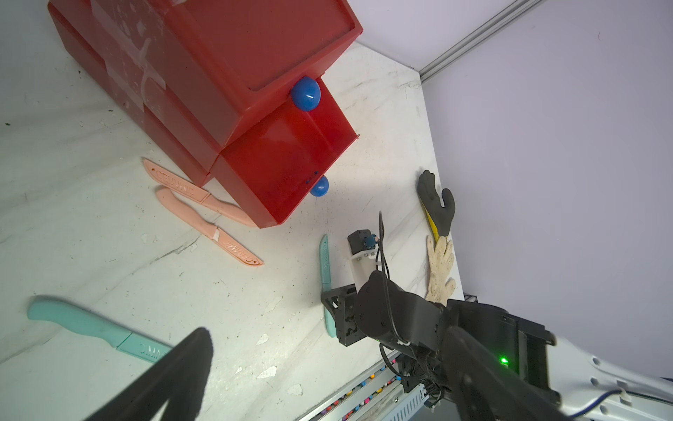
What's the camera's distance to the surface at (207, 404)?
12.0 in.
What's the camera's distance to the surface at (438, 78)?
31.6 in.
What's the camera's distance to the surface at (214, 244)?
13.4 in.
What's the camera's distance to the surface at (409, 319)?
8.9 in.
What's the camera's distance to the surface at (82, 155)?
10.9 in.
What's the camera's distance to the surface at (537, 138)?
24.1 in.
